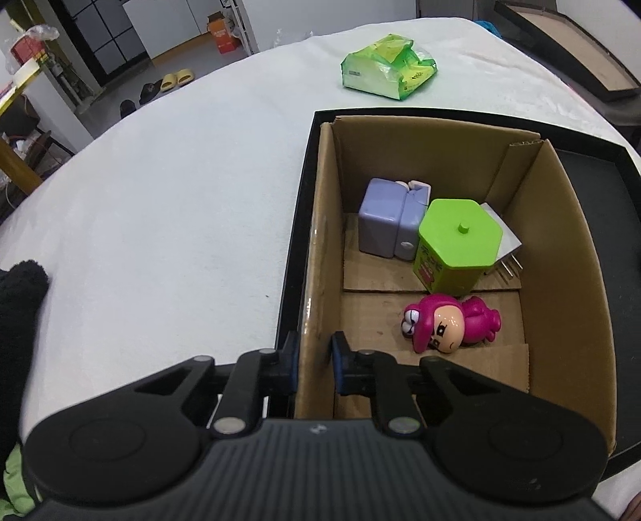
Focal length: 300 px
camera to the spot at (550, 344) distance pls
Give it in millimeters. About 134 millimeters.
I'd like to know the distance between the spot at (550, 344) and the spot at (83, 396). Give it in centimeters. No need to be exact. About 40 centimeters.
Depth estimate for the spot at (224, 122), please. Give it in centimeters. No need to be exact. About 35 centimeters.
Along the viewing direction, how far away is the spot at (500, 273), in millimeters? About 184 millimeters.
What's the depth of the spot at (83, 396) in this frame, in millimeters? About 212 millimeters.
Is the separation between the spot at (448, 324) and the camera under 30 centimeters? Yep.
